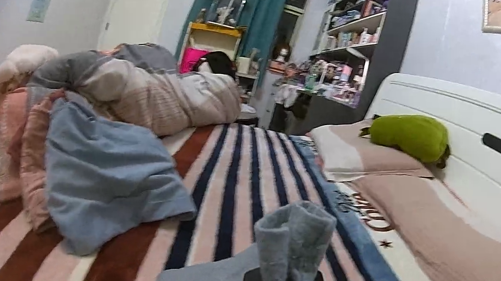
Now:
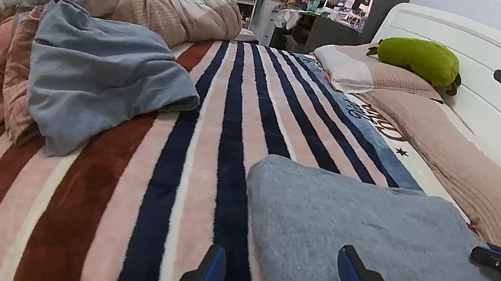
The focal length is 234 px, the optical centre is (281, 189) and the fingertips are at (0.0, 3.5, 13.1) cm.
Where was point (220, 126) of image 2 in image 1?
[214, 238]
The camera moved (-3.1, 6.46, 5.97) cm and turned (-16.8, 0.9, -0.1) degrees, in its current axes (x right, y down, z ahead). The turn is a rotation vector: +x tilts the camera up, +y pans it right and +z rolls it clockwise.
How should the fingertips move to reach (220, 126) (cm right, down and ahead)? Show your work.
Match in image 1: (214, 238)
Lens distortion: too large to triangulate
Depth ≈ 33.5 cm
Right of the camera ≈ -9.2 cm
Down from the camera ≈ -9.6 cm
Offset = (right, down, depth) − fingertips = (-9.2, -9.6, 33.5) − (0.0, 3.5, 13.1) = (-9.2, -13.1, 20.4) cm
Would closing now pinch that exact spot? no
